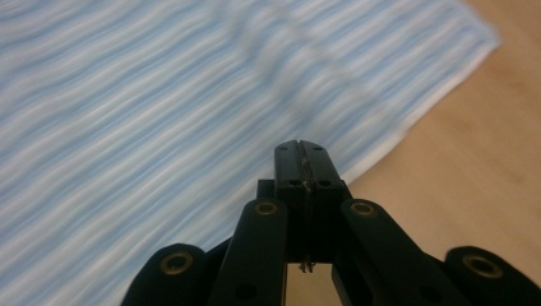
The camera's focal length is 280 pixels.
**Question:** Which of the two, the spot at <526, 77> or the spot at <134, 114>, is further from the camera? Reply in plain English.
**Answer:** It would be the spot at <526, 77>.

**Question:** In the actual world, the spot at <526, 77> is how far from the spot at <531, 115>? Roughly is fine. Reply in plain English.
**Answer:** approx 3 centimeters

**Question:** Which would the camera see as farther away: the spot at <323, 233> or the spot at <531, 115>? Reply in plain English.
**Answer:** the spot at <531, 115>

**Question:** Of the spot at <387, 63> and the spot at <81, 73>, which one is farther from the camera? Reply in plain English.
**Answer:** The spot at <387, 63>, I'd say.

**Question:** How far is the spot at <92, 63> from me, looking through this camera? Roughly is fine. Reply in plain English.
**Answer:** Maybe 17 centimeters.

